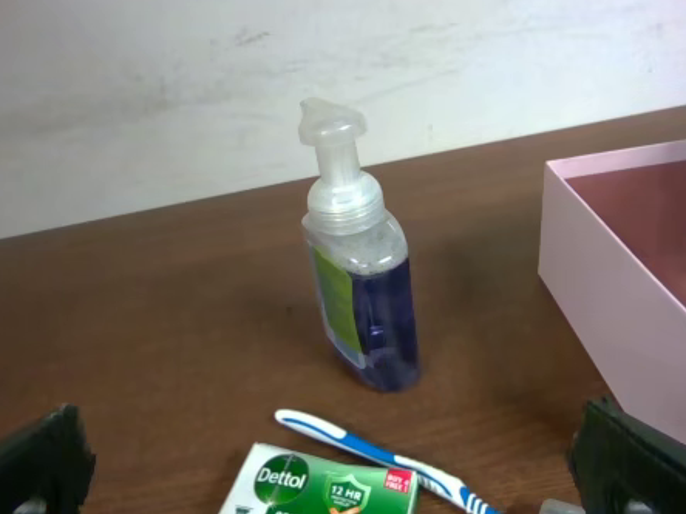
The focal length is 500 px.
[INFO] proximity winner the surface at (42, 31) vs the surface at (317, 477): the surface at (317, 477)
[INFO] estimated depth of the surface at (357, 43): 55 centimeters
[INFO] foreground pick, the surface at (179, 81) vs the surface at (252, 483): the surface at (252, 483)
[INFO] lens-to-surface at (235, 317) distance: 41 centimeters
